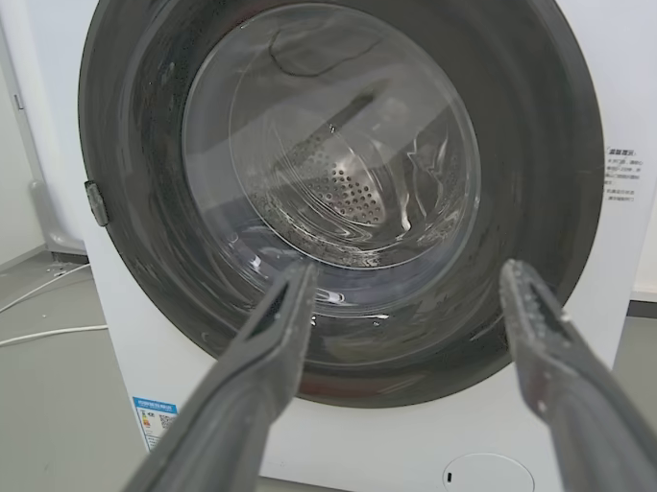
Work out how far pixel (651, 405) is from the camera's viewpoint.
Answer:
That's 77.0cm.
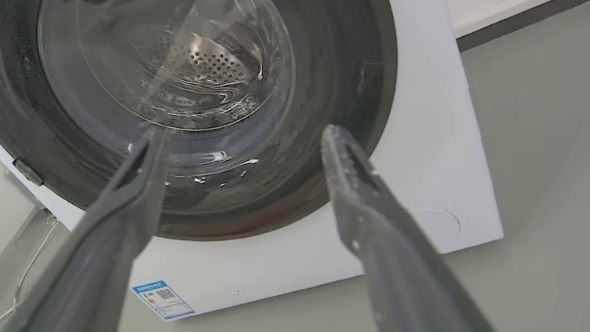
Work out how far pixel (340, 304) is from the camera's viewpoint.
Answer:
That's 70.8cm.
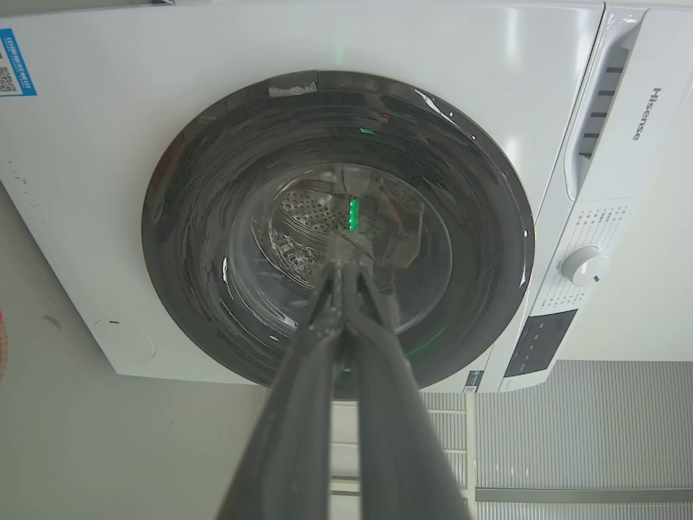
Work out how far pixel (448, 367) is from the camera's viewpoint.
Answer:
That's 51.8cm.
